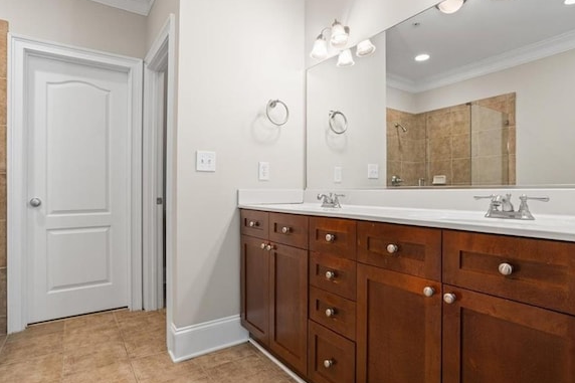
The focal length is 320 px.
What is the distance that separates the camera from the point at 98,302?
8.34ft

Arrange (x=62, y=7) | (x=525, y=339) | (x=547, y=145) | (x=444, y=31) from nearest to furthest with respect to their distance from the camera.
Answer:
(x=525, y=339)
(x=547, y=145)
(x=444, y=31)
(x=62, y=7)

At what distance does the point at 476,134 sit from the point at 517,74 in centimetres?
27

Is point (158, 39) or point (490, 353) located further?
point (158, 39)

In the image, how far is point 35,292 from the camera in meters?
2.32

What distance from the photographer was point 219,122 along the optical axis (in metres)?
2.01

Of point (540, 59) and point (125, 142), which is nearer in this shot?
point (540, 59)

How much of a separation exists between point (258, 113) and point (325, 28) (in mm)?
750

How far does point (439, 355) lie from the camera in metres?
0.98

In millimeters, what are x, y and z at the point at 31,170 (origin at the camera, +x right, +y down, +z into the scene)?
(-1855, -153, 2309)

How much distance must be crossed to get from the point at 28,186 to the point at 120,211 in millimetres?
627

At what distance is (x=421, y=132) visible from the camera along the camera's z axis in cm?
175

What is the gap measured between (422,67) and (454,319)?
51.6 inches

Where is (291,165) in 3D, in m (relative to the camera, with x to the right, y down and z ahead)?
(0.02, -0.19, 2.34)

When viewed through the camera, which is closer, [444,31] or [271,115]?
[444,31]

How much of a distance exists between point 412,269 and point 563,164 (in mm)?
750

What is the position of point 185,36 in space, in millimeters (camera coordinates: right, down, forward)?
(-598, -906, 1885)

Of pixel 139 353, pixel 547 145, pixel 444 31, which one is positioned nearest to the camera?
pixel 547 145

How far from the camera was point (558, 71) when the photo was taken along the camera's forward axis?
1.27 meters

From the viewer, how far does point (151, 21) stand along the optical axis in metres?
2.51

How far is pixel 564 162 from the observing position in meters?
1.25

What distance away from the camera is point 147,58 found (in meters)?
2.55

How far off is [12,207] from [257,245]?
5.62ft
